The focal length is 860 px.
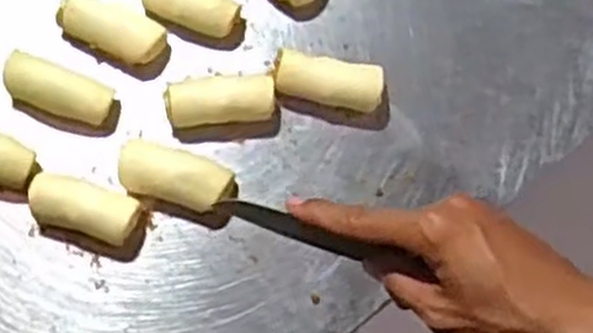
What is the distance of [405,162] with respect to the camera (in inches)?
25.62

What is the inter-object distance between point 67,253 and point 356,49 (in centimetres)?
26.9

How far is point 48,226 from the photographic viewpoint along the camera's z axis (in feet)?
2.048

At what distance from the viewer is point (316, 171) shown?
2.105 ft

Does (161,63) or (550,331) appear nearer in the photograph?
(550,331)

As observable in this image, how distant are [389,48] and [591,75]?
0.158 meters

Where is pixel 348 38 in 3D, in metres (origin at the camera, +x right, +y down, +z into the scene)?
(0.041, -0.100, 0.671)

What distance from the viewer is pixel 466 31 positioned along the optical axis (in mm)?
680

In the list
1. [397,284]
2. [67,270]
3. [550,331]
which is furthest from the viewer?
[67,270]

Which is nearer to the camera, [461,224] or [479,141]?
[461,224]

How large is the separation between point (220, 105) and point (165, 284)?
0.135 metres

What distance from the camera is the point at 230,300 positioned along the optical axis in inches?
24.12

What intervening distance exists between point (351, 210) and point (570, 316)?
128 millimetres

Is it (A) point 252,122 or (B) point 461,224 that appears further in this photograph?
(A) point 252,122

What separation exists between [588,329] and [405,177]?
0.753 feet

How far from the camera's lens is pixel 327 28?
0.673m

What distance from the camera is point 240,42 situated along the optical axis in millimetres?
661

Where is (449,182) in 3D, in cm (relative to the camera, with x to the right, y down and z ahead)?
(11.4, 1.2, 65.1)

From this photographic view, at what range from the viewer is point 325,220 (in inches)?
19.81

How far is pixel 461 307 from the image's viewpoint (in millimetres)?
467

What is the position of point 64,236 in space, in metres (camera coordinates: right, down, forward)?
(-0.170, 0.051, 0.623)

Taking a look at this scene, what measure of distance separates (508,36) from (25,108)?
38.2 cm

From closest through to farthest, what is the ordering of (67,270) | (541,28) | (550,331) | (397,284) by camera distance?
(550,331) → (397,284) → (67,270) → (541,28)
